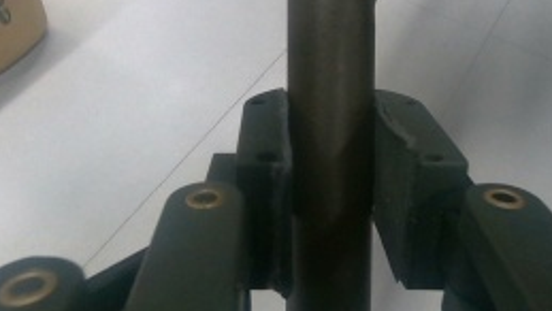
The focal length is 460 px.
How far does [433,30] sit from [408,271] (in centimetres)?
21.9

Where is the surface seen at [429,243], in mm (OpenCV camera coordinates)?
(29, 17, 85)

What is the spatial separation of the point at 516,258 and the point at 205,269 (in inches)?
1.72

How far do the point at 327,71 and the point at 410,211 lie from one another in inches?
1.30

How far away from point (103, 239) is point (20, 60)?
0.12 metres

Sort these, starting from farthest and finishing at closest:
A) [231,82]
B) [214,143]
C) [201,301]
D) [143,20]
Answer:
[143,20] → [231,82] → [214,143] → [201,301]

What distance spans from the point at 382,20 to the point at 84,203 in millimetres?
192

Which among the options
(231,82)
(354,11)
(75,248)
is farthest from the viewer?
(231,82)

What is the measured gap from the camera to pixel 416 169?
82 mm

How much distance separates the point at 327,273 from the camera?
9.6cm

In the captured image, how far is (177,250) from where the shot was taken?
2.66 inches

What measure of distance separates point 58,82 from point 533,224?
0.778ft

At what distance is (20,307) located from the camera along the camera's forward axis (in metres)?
0.06

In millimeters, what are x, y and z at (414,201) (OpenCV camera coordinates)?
(25, 8, 83)

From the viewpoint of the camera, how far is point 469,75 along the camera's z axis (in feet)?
0.82

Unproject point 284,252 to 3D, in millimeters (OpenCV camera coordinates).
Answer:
(2, 18, 85)

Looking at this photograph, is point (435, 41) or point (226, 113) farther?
point (435, 41)

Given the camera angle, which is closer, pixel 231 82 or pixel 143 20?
pixel 231 82

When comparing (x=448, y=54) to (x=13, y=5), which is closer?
(x=13, y=5)

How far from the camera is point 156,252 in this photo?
6.7 centimetres

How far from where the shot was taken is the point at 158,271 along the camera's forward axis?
0.209 ft

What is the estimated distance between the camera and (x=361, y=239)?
0.323 feet

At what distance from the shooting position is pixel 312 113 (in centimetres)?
9.7
